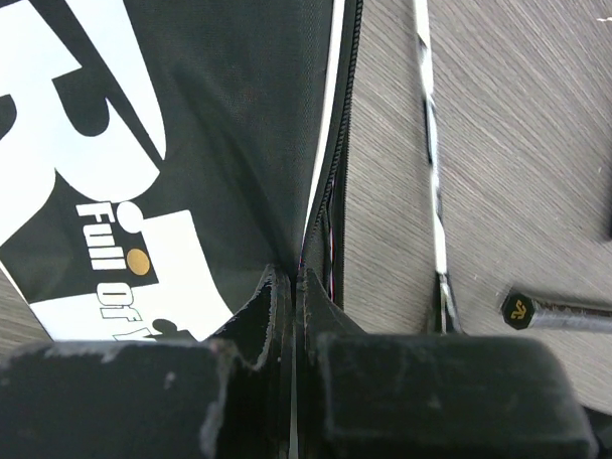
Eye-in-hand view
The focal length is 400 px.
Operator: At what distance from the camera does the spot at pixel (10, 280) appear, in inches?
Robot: 7.8 in
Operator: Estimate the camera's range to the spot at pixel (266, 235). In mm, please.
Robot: 169 mm
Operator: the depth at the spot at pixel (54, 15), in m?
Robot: 0.155 m
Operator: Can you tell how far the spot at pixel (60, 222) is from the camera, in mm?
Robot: 186 mm
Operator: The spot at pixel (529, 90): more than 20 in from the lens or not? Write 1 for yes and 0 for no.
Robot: 0
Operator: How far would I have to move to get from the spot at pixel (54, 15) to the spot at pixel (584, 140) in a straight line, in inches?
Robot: 13.8 in
